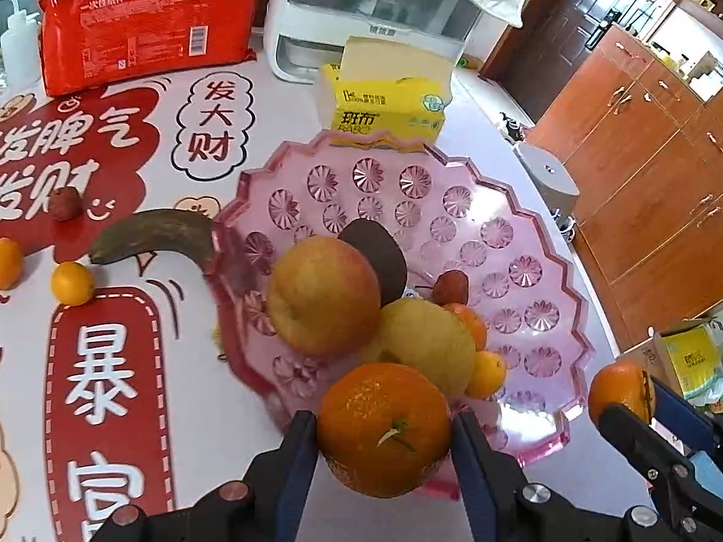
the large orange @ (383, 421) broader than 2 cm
Yes
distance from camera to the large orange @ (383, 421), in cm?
Approx. 10.4 cm
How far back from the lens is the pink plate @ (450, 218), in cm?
Approx. 31.7 cm
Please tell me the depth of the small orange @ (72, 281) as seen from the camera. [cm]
Approx. 18.9 cm
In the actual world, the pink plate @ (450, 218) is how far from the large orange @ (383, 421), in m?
Approx. 0.254 m
